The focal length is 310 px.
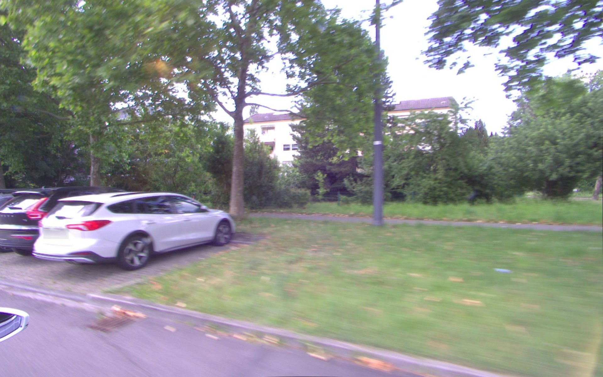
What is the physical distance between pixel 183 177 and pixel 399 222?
1904cm

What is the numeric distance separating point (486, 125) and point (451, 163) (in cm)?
3350

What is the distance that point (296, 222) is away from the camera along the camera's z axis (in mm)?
12980

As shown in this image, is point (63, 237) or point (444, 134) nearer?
point (63, 237)

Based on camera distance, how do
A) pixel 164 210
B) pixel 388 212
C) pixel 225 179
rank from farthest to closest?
1. pixel 225 179
2. pixel 388 212
3. pixel 164 210

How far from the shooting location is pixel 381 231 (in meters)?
10.5

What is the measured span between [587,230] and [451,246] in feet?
19.4

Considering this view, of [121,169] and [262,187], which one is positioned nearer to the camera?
[262,187]

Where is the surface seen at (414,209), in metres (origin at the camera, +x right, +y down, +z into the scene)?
(6.28, 0.79, 17.23)

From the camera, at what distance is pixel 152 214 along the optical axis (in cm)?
650

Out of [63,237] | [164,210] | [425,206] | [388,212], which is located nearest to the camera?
[63,237]

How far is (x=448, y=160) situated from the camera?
2201 centimetres

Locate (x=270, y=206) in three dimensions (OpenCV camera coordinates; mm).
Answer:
(-2234, 866, 22090)

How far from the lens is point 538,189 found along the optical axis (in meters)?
21.0

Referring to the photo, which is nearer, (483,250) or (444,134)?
(483,250)

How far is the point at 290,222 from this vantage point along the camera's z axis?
12.9 meters

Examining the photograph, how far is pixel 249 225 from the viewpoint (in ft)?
38.3

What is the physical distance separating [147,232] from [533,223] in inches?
556

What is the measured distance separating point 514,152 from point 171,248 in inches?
859

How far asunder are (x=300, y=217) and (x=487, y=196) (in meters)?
15.9

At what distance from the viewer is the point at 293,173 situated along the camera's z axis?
99.2ft

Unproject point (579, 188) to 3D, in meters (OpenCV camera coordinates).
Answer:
(16.06, -0.35, 17.86)

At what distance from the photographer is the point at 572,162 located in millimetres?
17334
